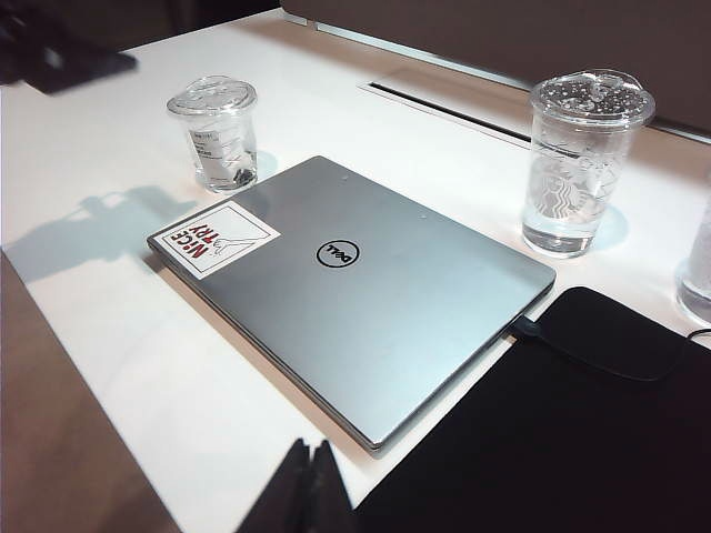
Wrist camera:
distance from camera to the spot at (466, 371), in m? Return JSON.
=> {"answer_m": 0.386}
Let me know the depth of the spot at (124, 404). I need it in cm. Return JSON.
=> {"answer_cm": 37.7}
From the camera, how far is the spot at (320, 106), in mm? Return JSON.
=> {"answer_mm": 780}
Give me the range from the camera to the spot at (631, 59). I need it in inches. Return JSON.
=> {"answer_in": 25.4}
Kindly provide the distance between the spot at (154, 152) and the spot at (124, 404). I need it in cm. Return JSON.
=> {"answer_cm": 41.1}
